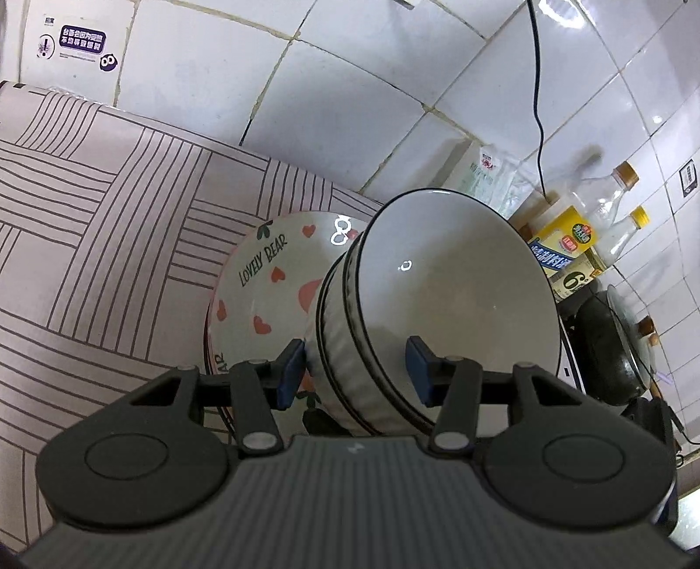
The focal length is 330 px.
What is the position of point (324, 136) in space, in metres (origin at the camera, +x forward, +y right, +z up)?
(0.302, -0.025, 0.137)

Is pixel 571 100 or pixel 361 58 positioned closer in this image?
pixel 361 58

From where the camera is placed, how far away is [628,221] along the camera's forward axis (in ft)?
1.235

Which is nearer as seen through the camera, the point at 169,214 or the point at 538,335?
the point at 538,335

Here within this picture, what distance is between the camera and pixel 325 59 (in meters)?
0.238

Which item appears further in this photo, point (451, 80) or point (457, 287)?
point (451, 80)

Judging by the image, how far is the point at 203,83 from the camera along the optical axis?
0.232m

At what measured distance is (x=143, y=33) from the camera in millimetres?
175

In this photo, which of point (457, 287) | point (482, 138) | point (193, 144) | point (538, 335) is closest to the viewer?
point (538, 335)

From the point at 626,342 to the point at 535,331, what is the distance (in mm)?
501

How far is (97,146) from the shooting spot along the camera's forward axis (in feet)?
0.614

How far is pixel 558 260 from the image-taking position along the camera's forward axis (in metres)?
0.391

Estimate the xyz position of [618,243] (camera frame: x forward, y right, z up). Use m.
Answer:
(0.392, 0.421, 0.054)

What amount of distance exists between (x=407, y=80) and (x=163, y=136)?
22.7cm

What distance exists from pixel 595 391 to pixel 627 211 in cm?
35.3

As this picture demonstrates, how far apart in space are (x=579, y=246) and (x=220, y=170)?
1.437 feet

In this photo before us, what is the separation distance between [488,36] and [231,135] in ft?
0.858

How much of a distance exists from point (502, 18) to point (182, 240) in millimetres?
331

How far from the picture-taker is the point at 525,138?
325 millimetres

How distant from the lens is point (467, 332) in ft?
0.582

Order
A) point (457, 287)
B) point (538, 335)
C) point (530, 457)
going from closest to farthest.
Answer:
1. point (530, 457)
2. point (538, 335)
3. point (457, 287)

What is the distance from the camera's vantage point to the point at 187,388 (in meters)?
0.077

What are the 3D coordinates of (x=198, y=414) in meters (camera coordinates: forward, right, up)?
(0.075, -0.040, -0.036)
